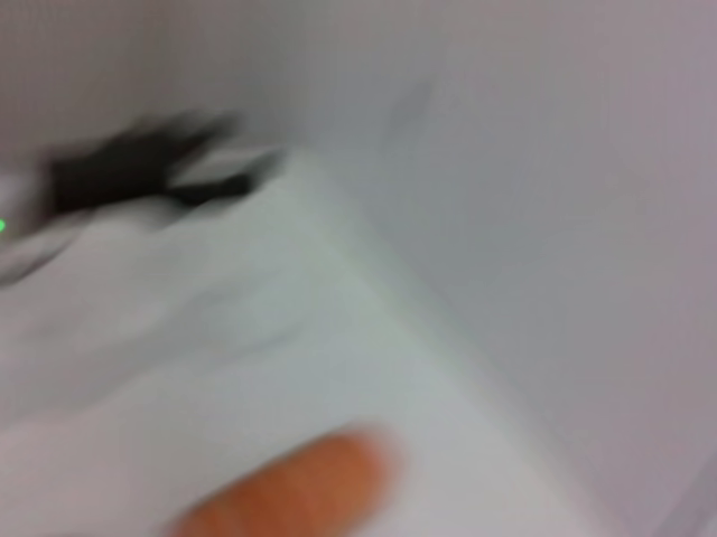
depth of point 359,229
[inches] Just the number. 26.8
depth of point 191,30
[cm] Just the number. 85.8
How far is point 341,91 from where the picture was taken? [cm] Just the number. 66.2
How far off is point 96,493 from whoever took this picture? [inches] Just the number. 18.7
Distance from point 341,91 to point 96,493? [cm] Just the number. 41.2
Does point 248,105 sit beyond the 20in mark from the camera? Yep.
